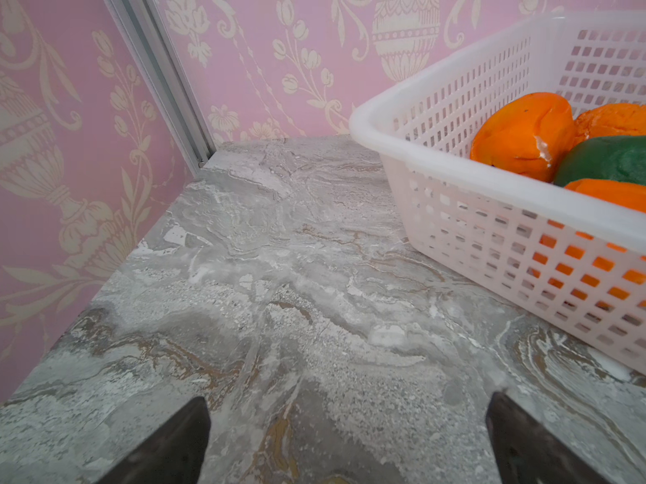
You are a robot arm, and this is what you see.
[request] What lateral offset separates the white perforated plastic basket located at (560, 250) from the gripper's fingertips? Give it in centimetres.
[reply] right 9.7 cm
[request] Q: Based on the wrist camera image, which vertical direction must the end effector shift to point directly at the white perforated plastic basket located at (560, 250)?
[reply] up
[request] The orange located at (524, 139), left or right of the fingertips, and how much? Give it in centimetres.
[reply] right 13.7 cm
